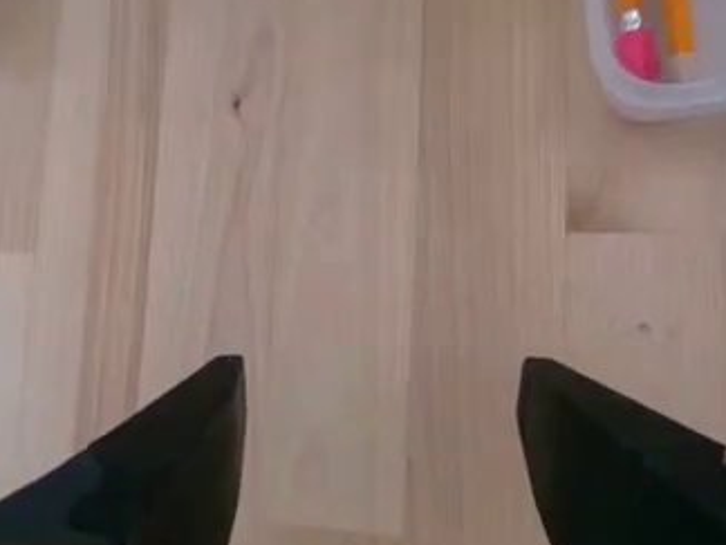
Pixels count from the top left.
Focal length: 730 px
### Camera distance of point (343, 113)?
(1) 246 mm (2) 125 mm (3) 483 mm (4) 64 mm
1

### Could you estimate how far point (626, 481) is from the camera?
(1) 20 mm (2) 78 mm (3) 40 mm
2

### Is point (680, 436) or point (79, 3) the nearer one?
(1) point (680, 436) (2) point (79, 3)
1

### Estimate the distance between the camera and point (691, 523).
(1) 10 mm (2) 36 mm (3) 19 mm (4) 68 mm
4

### What's the distance from my viewpoint to point (16, 187)?
(1) 129 mm (2) 268 mm
2

### Compute the depth of point (88, 149) in camera coordinates.
(1) 417 mm (2) 265 mm
2

